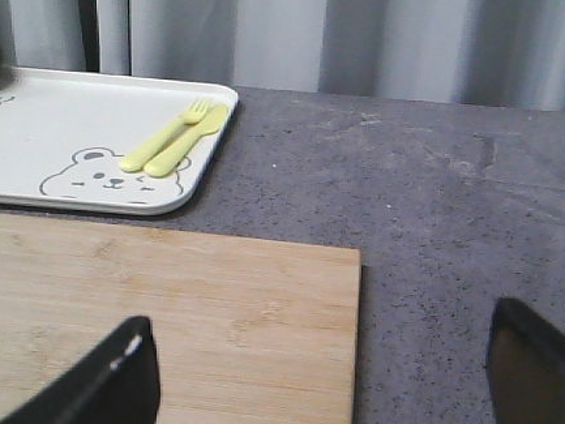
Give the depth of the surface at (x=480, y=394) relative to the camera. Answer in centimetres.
36.2 cm.
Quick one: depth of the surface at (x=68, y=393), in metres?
0.089 m.
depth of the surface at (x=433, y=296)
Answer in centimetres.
43.5 cm.
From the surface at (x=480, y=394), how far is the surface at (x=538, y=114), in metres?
0.457 m.
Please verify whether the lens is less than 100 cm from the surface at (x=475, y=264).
Yes.
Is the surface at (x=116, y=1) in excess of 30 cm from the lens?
Yes.
